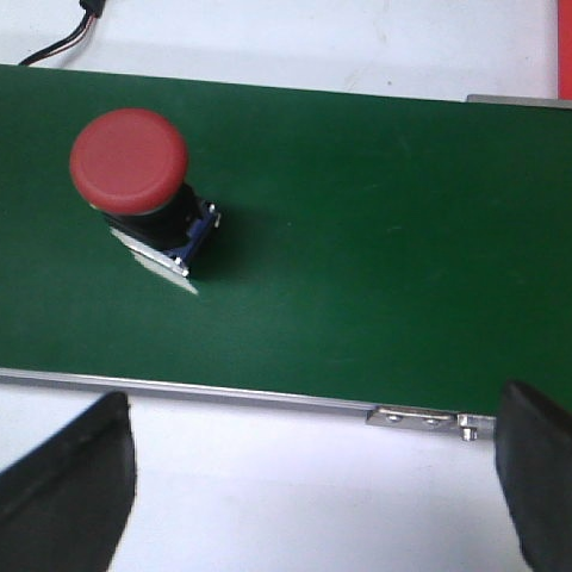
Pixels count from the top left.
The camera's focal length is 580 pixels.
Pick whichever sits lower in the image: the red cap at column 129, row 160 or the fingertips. In the image, the fingertips appear lower than the red cap at column 129, row 160.
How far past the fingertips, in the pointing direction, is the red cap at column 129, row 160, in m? About 0.090 meters, forward only.
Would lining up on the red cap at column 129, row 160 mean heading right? No
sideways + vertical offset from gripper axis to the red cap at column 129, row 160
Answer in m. The gripper should go 0.060 meters left and 0.039 meters up.
